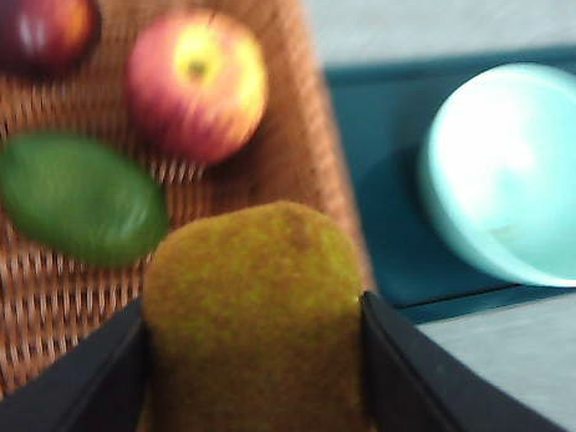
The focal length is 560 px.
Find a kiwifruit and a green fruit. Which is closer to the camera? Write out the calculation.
Kiwifruit: at (254, 335), depth ≈ 10.0 cm
Green fruit: at (80, 197), depth ≈ 24.5 cm
Comparison: 10.0 < 24.5
Closer to the camera: kiwifruit
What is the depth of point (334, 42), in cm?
37.9
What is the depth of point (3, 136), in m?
0.30
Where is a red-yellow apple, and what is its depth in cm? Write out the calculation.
Location: (198, 86)
Edges: (197, 10), (197, 164)
Span in the image = 164 - 10 = 154 px
Real span ≈ 7.8 cm
Distance = focal length × real span / span in the image = 560 × 7.8 / 154 = 28.4 cm
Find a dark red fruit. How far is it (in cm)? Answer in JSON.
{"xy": [26, 15], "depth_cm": 26.6}
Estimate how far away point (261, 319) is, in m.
0.10
